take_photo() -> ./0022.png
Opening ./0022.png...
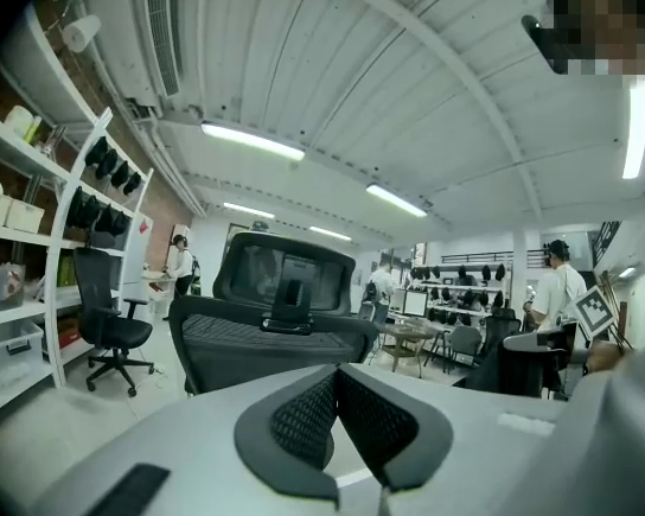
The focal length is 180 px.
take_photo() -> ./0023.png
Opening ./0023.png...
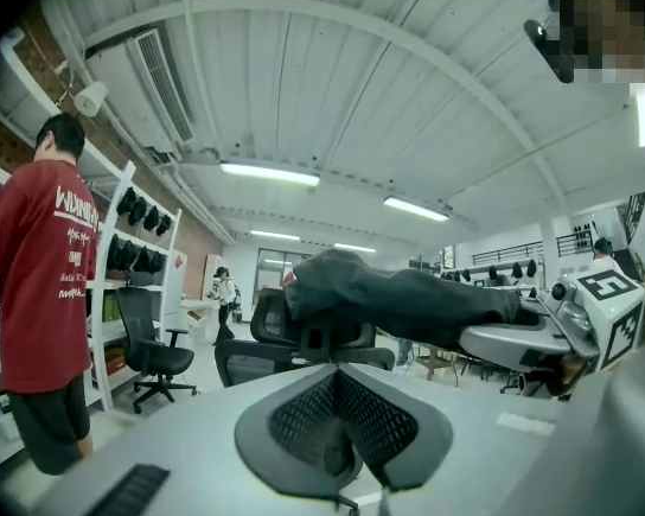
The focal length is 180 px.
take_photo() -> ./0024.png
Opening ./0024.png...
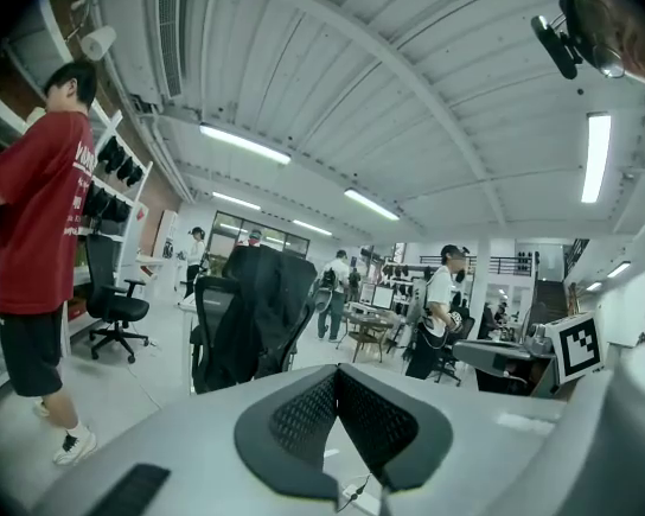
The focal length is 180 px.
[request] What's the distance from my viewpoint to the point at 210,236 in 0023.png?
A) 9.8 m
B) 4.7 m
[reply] B)
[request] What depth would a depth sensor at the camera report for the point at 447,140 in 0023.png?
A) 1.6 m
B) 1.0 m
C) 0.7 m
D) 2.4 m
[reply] A)
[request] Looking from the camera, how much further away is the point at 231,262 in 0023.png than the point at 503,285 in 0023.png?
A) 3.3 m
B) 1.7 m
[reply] A)
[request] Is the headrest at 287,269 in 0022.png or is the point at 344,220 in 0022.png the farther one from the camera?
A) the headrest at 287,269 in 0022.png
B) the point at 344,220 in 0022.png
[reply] B)
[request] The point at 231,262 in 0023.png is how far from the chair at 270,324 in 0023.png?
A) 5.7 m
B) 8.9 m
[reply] A)
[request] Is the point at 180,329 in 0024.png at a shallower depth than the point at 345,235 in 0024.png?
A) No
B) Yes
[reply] B)
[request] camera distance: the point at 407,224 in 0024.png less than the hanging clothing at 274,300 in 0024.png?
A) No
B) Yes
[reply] A)
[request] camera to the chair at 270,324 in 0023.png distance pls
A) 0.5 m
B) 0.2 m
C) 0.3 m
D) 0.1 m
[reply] A)
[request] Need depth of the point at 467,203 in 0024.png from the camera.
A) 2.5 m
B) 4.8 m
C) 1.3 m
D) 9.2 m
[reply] A)
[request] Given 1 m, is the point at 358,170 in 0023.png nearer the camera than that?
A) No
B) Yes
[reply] A)
